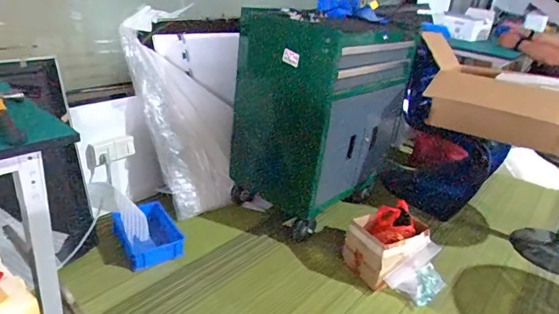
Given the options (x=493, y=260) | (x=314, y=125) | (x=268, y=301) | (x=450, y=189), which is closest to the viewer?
(x=268, y=301)

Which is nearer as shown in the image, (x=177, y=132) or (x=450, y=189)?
(x=177, y=132)

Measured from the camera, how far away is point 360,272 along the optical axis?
1523mm

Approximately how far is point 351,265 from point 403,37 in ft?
5.16

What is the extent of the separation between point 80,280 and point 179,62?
960mm

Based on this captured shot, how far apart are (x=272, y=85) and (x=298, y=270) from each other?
2.361 ft

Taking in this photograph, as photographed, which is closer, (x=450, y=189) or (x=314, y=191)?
(x=314, y=191)

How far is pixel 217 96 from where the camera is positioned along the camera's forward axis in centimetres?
179.6

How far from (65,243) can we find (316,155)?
0.94m

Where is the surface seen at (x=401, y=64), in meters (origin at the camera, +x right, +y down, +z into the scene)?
(0.487, -0.370, 1.623)

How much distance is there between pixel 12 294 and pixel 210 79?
133.5 cm

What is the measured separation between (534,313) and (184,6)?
187.5 cm

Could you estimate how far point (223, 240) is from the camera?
1.63 meters

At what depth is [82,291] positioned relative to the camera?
1.40 metres

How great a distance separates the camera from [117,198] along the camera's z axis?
5.080 feet

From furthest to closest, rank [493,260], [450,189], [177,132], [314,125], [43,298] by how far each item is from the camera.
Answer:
[450,189] → [493,260] → [177,132] → [314,125] → [43,298]

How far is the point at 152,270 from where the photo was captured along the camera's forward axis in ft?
4.69

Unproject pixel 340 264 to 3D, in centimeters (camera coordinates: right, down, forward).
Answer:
(23.9, 42.3, 159.6)

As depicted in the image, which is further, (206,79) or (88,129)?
(206,79)

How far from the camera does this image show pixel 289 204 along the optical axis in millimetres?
1729

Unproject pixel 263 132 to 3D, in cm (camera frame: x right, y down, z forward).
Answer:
(-6.9, -10.2, 173.1)

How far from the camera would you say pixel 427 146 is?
226.4cm

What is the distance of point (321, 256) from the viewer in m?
1.66
